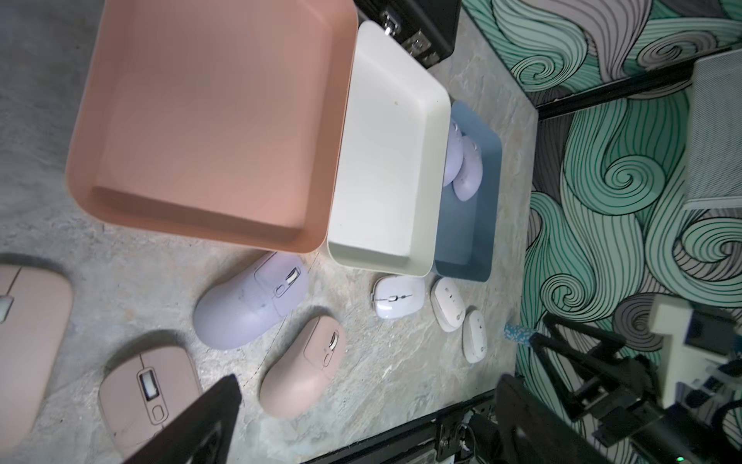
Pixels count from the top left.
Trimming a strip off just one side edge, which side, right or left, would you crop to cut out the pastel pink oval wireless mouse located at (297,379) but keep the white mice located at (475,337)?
Left

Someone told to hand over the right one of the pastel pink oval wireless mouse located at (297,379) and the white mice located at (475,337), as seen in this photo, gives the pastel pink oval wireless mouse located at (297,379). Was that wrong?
Yes

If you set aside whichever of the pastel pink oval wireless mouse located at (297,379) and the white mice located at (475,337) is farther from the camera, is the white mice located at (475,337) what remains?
No

